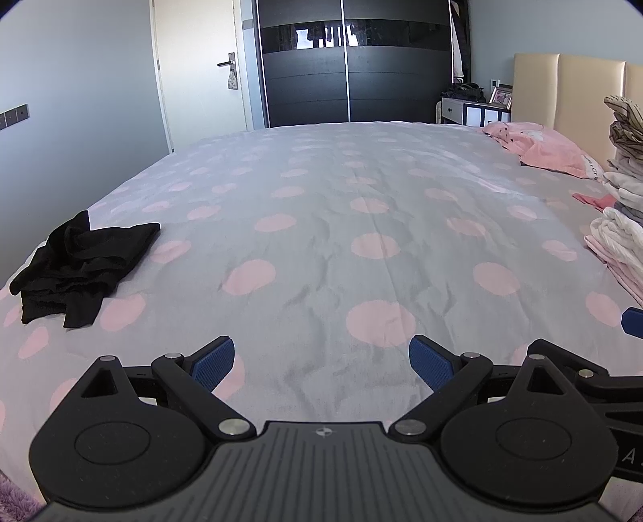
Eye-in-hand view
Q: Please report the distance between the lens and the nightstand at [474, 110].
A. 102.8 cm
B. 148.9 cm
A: B
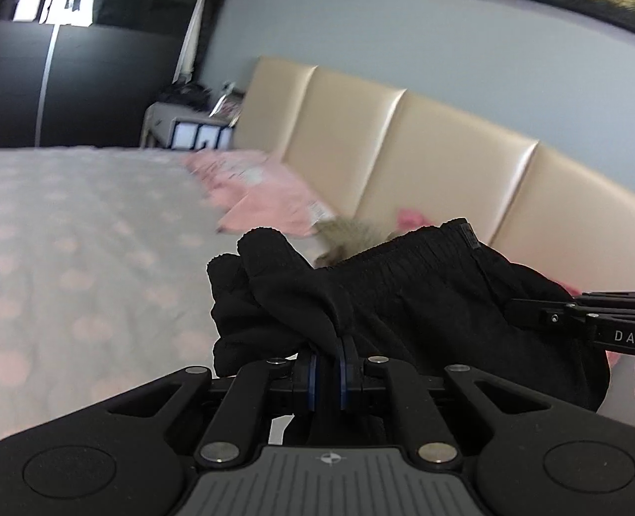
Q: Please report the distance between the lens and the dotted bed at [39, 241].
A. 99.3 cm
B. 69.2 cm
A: B
